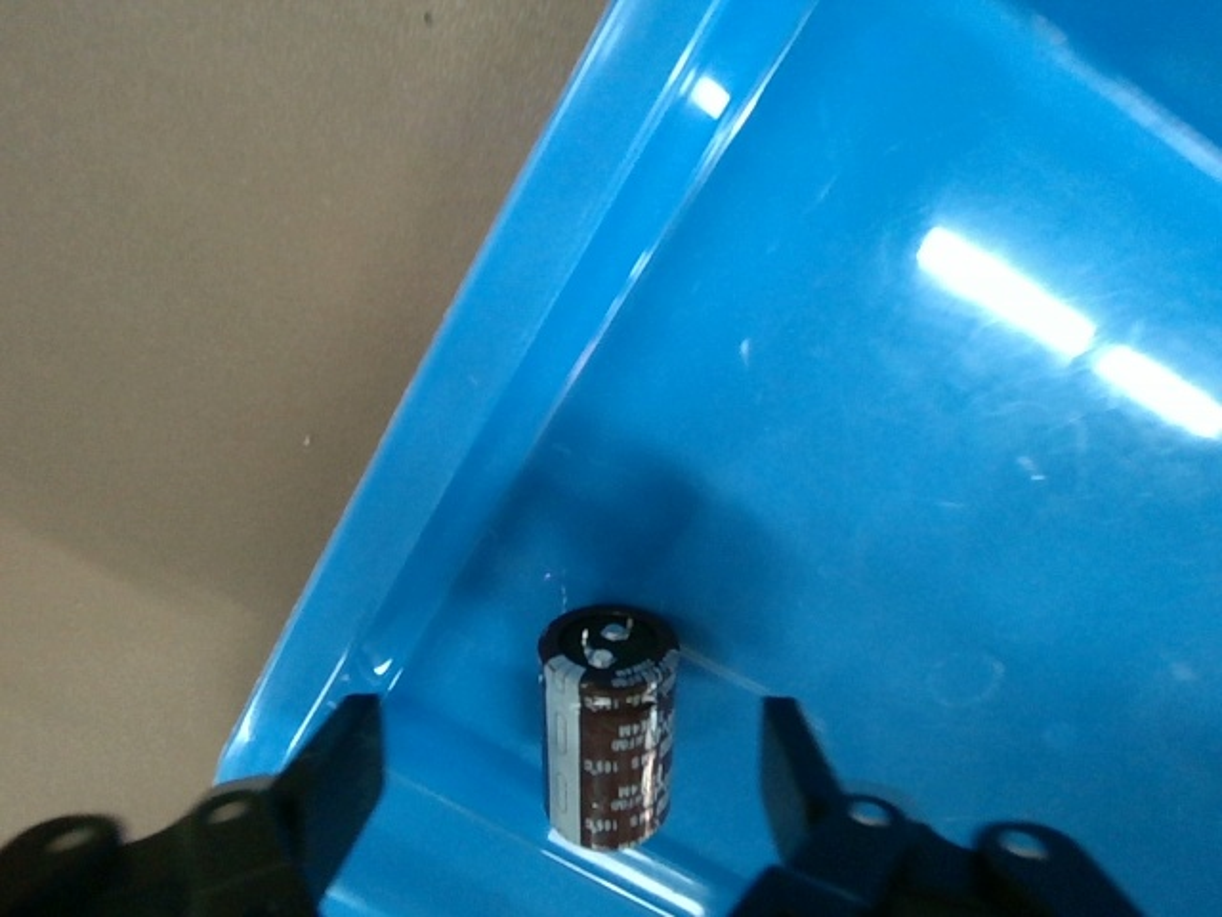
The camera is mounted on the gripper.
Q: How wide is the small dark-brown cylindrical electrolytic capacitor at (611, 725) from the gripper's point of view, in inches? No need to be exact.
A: My estimate is 1 in.
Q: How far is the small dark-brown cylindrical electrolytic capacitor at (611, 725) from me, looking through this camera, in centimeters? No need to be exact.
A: Roughly 15 cm from the viewpoint.
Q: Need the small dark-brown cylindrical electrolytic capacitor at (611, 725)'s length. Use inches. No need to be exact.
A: around 2 in
